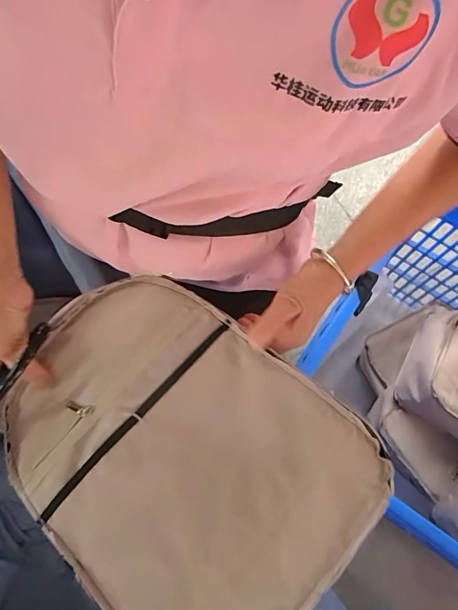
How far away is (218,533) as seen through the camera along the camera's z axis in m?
0.372

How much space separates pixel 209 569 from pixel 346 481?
149 millimetres

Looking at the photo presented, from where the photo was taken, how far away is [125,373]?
0.419m

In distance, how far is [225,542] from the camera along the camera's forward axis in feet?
1.209

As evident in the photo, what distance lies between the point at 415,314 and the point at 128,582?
1001 millimetres

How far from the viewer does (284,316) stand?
398 millimetres

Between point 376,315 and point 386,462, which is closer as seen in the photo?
point 386,462

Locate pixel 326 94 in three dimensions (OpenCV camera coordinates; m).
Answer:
(0.049, -0.106, 0.213)

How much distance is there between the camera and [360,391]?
3.909 ft

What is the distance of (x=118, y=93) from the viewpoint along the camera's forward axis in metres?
0.220

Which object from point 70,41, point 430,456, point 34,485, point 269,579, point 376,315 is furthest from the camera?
point 376,315

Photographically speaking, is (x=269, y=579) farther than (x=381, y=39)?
Yes

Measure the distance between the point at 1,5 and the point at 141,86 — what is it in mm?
64

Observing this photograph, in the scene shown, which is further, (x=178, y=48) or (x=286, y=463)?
(x=286, y=463)

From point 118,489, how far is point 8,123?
12.32 inches

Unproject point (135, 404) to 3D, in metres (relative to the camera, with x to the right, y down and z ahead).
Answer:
(-0.094, 0.101, 0.408)

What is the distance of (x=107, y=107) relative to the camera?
0.229m

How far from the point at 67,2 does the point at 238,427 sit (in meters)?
0.345

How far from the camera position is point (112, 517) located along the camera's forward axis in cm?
37.5

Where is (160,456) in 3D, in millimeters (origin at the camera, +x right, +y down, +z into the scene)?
(-66, 149, 393)

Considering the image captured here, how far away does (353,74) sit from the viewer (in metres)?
0.202

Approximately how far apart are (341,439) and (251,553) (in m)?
0.134

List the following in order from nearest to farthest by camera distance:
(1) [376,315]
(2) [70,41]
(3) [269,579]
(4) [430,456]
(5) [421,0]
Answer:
(5) [421,0] → (2) [70,41] → (3) [269,579] → (4) [430,456] → (1) [376,315]
